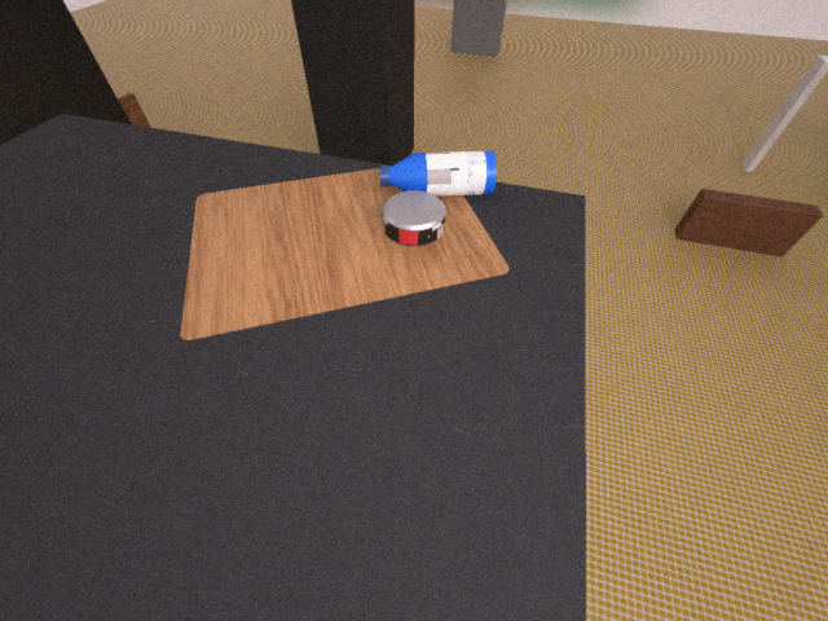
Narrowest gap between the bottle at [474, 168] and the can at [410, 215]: 1.2 centimeters
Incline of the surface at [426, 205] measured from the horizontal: 0°
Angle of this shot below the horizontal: 50°
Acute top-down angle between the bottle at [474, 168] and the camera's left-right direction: 4°
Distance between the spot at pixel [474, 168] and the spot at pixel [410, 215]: 12.4 centimeters
